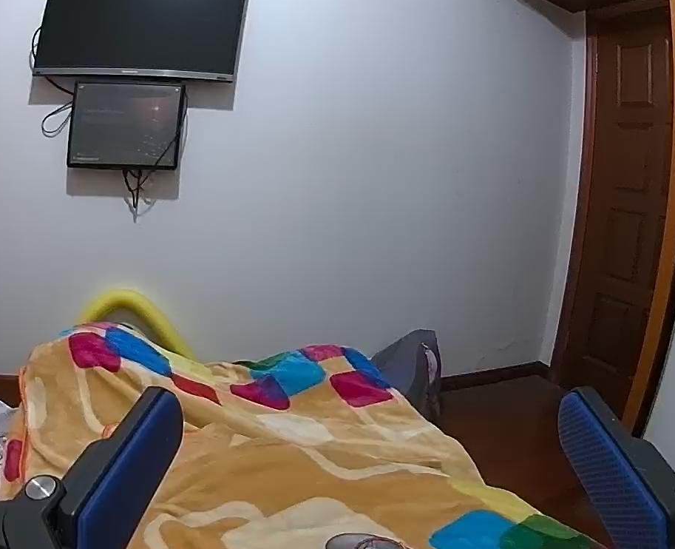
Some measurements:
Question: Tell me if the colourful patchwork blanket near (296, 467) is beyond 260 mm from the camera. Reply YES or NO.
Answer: YES.

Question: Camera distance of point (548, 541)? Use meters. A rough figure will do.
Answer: 0.42

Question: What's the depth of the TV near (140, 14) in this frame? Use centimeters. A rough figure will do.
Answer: 126

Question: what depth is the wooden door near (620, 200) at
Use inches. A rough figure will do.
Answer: 72

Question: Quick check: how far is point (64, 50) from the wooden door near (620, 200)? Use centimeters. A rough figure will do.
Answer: 239

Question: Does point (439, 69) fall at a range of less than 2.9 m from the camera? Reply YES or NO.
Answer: YES.

